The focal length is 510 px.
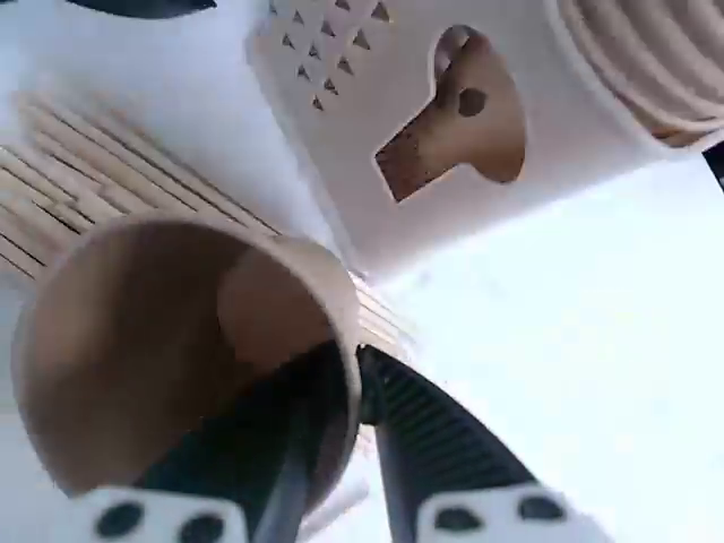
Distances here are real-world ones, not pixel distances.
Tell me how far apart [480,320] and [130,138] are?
0.198 meters

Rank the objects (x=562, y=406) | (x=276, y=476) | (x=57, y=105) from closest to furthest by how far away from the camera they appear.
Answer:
(x=276, y=476)
(x=57, y=105)
(x=562, y=406)

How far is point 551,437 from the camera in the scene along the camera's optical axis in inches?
11.73

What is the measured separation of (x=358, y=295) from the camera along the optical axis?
253mm

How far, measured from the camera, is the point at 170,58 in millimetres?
231

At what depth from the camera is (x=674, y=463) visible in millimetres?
340

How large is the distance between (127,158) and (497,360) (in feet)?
0.700

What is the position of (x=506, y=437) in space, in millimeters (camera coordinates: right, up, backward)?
(75, -92, -283)

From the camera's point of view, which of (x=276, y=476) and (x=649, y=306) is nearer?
(x=276, y=476)

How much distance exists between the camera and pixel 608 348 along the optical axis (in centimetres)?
33.0

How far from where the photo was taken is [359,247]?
26.2cm

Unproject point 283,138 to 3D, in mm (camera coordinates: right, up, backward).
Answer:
(-43, 66, -252)

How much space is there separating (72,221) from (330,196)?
0.114m

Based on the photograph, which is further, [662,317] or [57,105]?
[662,317]

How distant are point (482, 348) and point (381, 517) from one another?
0.103m

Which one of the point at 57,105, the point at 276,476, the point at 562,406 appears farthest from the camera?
the point at 562,406

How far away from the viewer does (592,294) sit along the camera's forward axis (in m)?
0.333

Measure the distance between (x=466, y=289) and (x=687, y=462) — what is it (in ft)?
0.681

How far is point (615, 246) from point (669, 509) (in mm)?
175

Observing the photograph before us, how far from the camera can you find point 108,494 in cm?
7.5

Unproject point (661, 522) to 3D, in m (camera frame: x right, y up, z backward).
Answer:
(0.185, -0.160, -0.326)

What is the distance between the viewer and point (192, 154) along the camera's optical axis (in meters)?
0.230

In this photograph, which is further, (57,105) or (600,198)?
(600,198)
